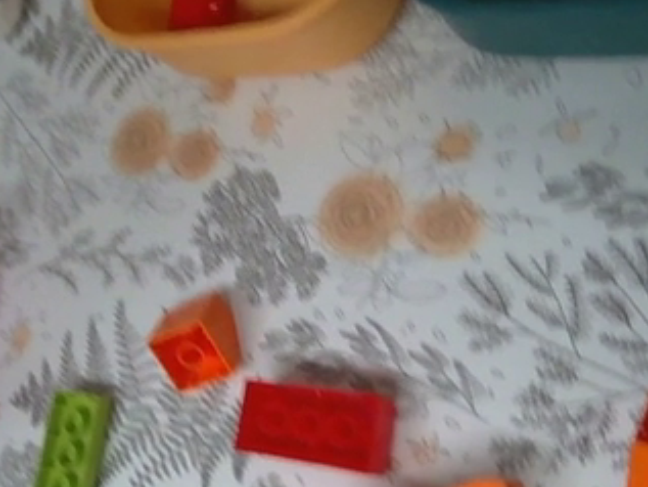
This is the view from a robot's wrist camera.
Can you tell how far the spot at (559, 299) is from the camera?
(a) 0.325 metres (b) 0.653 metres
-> (a)
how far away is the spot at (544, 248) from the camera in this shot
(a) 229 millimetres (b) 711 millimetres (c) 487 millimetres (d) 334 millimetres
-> (d)
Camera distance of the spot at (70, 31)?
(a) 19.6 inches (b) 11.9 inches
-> (a)
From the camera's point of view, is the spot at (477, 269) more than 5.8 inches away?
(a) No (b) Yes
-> (b)
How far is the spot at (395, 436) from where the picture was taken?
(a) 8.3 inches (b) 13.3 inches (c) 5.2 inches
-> (b)
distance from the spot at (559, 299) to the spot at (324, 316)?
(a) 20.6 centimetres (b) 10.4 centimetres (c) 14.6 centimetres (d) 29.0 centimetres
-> (b)
